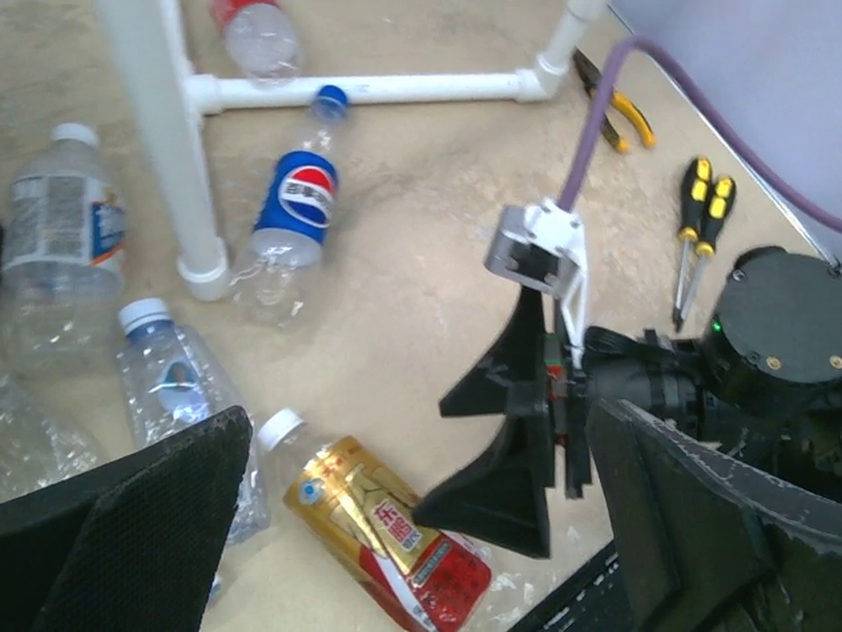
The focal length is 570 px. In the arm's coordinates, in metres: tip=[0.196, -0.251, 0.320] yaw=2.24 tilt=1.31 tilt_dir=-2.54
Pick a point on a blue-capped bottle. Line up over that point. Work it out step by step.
Blue-capped bottle: at (277, 276)
Going straight down, the gripper lands at: (358, 522)
Offset right in the image ≈ -0.072 m
Offset up in the image ≈ 0.170 m
Image right, in the arm's axes = (cos(yaw), sin(yaw)) = (cos(2.24), sin(2.24)) = (-0.620, 0.784)
Image up, in the arm's axes = (-sin(yaw), cos(yaw)) = (-0.784, -0.620)
Move = offset right * image right + offset up * image up = -0.072 * (-0.620, 0.784) + 0.170 * (-0.784, -0.620) = (-0.089, -0.162) m
Target = tip + move = (0.196, -0.251) + (-0.089, -0.162) = (0.107, -0.413) m
Length of the move = sqrt((-0.089)^2 + (-0.162)^2) = 0.185 m
Lined up already (within 0.02 m)? 0.185 >= 0.02, so no
